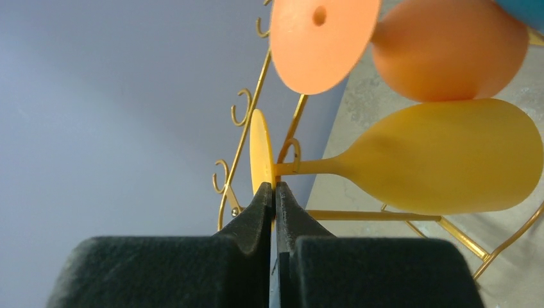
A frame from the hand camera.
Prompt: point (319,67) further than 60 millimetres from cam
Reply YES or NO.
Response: YES

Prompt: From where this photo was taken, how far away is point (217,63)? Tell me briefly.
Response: About 521 millimetres.

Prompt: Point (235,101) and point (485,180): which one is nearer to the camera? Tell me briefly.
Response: Point (485,180) sits closer.

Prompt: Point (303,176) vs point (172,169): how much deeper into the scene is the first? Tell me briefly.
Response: About 135 millimetres.

